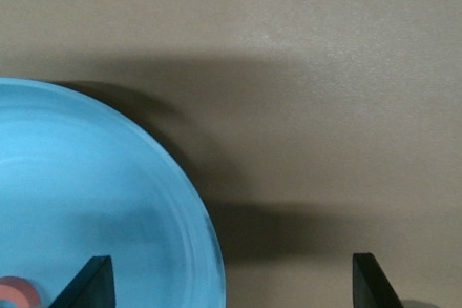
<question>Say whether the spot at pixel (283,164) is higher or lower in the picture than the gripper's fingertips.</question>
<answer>Higher</answer>
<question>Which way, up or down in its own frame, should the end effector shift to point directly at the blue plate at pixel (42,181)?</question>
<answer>Up</answer>
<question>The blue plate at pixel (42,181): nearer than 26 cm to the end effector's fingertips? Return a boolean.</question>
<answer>True</answer>
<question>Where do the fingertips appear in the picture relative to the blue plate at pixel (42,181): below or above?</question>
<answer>Below</answer>
